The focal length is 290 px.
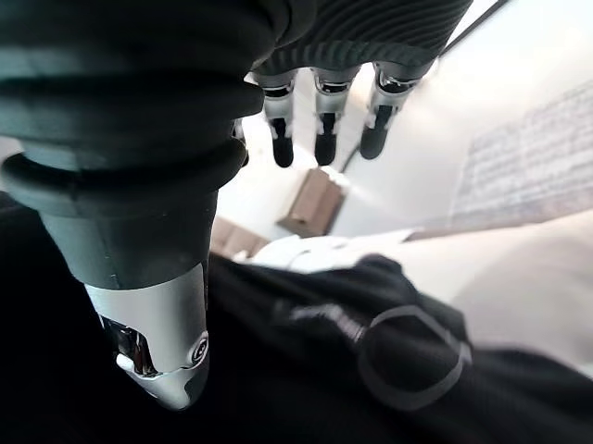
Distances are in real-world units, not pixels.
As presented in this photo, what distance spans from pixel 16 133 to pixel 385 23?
92 mm

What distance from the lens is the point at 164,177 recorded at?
50 mm

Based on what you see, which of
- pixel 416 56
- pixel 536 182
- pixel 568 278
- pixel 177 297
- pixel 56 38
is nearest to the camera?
pixel 56 38

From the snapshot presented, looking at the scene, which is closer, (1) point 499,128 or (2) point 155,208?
(2) point 155,208

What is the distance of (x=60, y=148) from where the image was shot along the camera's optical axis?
4.3 cm

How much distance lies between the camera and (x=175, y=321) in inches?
2.69

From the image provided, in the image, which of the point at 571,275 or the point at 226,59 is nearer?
the point at 226,59

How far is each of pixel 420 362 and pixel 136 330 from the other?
86 millimetres

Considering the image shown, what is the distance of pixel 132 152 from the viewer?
0.151ft

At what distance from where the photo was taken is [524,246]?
0.393 m

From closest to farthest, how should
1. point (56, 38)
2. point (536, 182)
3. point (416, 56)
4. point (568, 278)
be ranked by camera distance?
1. point (56, 38)
2. point (416, 56)
3. point (568, 278)
4. point (536, 182)

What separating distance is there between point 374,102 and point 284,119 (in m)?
0.051

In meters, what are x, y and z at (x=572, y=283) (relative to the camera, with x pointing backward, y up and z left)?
(-0.335, -0.054, -0.329)

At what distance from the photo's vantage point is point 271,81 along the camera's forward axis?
12.1 centimetres

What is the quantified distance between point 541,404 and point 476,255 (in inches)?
15.42

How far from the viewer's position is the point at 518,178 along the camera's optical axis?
956 mm

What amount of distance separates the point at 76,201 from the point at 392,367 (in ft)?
0.319

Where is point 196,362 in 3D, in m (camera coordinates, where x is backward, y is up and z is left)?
(-0.080, -0.034, 0.024)

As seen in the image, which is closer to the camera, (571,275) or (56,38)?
(56,38)

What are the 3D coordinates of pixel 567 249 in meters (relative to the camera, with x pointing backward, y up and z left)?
(-0.359, -0.016, -0.346)

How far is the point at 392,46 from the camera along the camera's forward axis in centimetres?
9.5

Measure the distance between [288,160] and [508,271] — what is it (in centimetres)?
36.6

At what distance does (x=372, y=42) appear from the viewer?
0.300 ft
